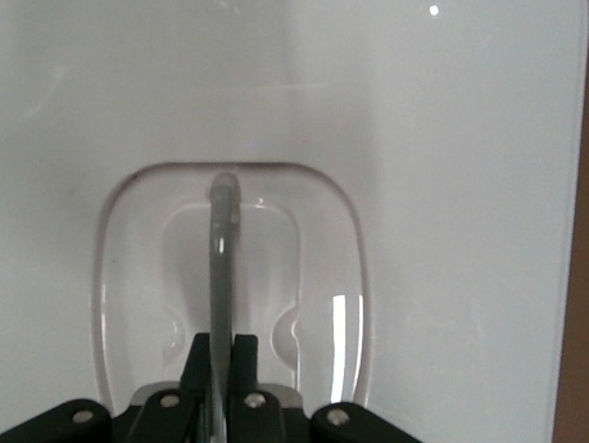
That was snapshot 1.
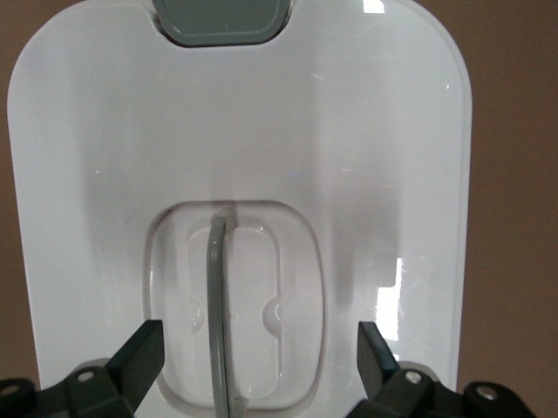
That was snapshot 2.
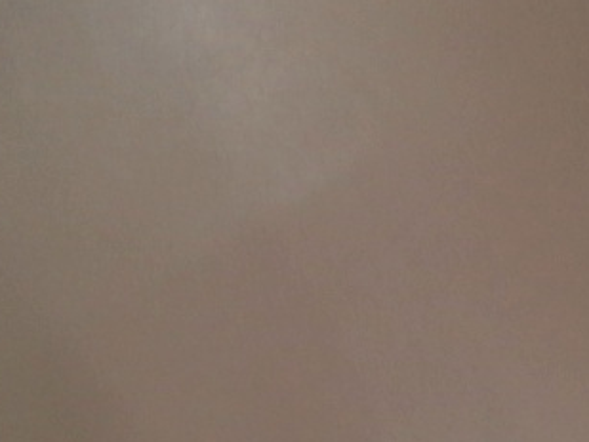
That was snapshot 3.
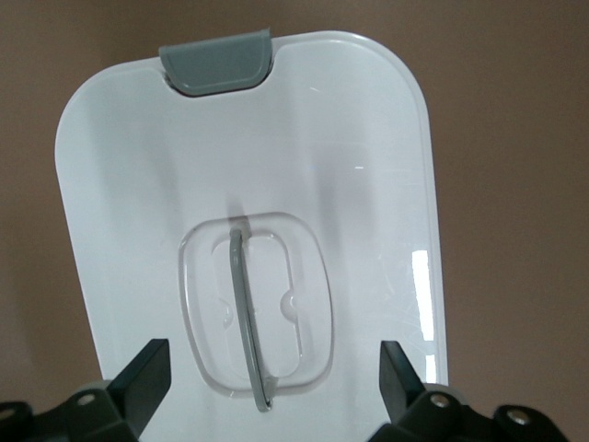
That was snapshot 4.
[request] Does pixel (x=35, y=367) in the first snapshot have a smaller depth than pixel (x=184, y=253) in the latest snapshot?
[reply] yes
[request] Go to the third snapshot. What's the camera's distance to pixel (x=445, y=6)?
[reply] around 517 millimeters
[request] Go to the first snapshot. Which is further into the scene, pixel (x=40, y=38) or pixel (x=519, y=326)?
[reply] pixel (x=519, y=326)
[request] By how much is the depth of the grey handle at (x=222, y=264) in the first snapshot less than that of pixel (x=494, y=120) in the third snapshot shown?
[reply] 350 millimeters
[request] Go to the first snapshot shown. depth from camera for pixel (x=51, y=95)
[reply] around 155 millimeters
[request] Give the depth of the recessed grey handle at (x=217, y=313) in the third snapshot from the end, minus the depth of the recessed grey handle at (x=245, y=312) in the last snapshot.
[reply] -52 millimeters
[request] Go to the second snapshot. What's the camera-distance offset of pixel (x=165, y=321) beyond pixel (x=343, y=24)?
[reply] around 33 millimeters
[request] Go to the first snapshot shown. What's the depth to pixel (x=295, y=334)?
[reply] around 174 millimeters
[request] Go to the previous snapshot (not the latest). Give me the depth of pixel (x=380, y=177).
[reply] around 507 millimeters
